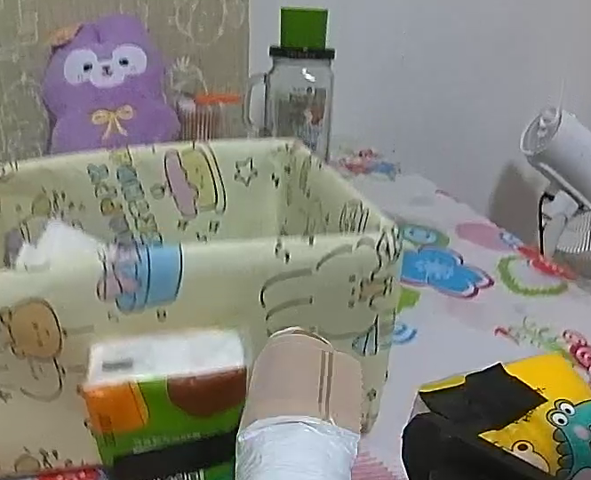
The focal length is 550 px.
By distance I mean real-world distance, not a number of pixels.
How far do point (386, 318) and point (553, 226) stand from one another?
68.1 cm

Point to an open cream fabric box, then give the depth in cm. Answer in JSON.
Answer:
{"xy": [139, 299], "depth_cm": 17.4}

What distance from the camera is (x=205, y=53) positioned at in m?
0.674

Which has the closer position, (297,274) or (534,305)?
(297,274)

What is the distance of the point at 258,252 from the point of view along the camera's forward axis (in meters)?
0.182

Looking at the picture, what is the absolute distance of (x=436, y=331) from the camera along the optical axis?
0.319m

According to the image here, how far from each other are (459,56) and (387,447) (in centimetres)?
71.6

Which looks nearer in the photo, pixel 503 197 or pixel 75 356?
pixel 75 356

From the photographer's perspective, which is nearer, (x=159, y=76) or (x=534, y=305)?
(x=534, y=305)

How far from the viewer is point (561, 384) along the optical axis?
0.126m

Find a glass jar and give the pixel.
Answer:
(302, 86)

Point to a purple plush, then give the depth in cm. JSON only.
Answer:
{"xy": [108, 82], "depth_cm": 54.2}

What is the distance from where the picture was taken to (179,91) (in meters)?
0.679

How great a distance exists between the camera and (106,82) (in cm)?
54.1

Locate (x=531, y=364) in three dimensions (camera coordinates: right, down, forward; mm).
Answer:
(62, 30, 133)

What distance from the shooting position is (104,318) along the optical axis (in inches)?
6.77

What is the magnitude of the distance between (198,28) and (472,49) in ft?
1.359

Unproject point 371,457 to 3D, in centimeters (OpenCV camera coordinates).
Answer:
(3.4, 9.3, 22.2)

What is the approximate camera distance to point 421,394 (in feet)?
0.404

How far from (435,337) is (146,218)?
0.183 meters
